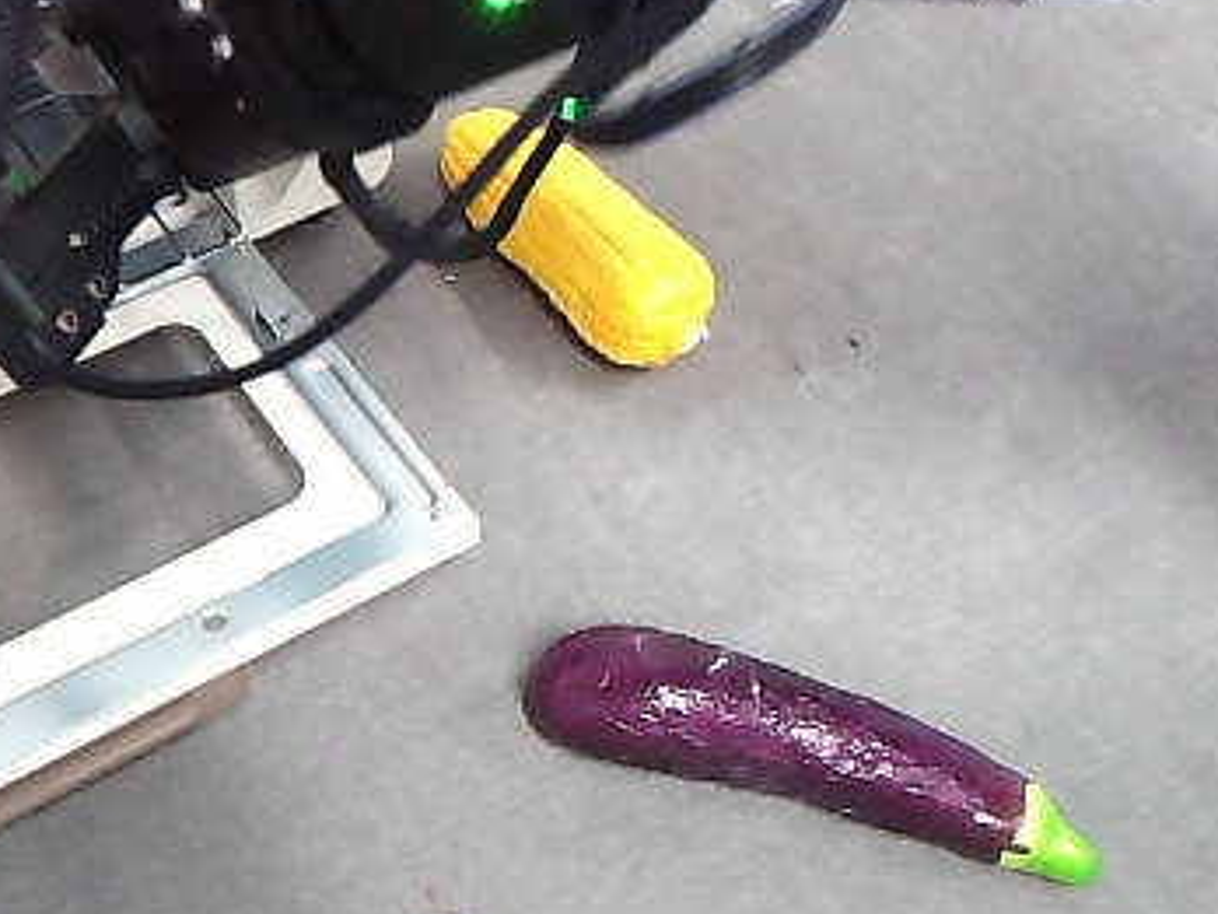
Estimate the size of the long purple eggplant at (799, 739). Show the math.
Physical size ≈ 15.6 cm
Endpoints: (535, 667), (1059, 810)
Size in the image = √((1059 − 535)² + (810 − 667)²) = 543 px
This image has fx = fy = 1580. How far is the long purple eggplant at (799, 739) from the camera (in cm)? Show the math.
Distance from the camera = focal length × physical size ÷ size in the image = 1580 × 15.6 ÷ 543 = 45.4 cm
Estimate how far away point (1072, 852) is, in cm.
45.9
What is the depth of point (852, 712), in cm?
46.7
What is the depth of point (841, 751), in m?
0.461
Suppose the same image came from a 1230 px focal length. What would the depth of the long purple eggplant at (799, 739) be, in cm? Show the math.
Distance from the camera = focal length × physical size ÷ size in the image = 1230 × 15.6 ÷ 543 = 35.3 cm
